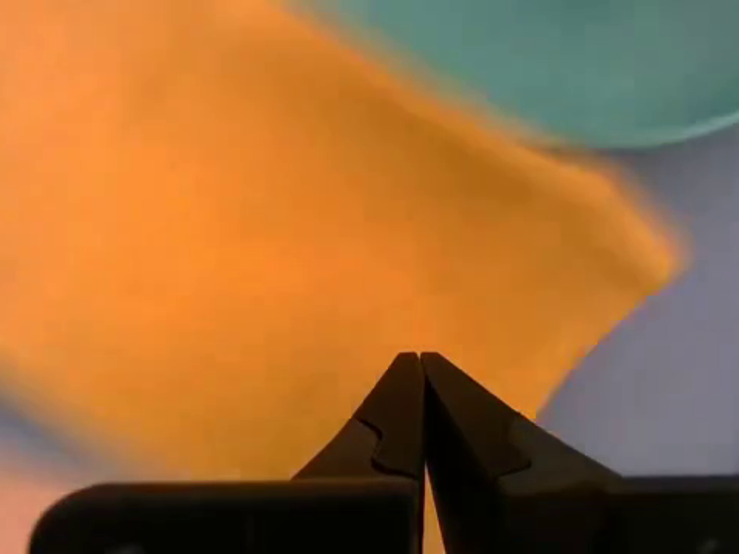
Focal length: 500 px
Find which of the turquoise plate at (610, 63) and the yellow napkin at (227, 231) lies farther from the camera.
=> turquoise plate
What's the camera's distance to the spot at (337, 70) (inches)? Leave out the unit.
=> 5.4
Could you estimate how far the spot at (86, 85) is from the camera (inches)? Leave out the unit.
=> 5.0
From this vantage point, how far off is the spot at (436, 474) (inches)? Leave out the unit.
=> 3.4
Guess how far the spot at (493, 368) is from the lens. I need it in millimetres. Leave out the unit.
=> 133
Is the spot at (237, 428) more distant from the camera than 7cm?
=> yes
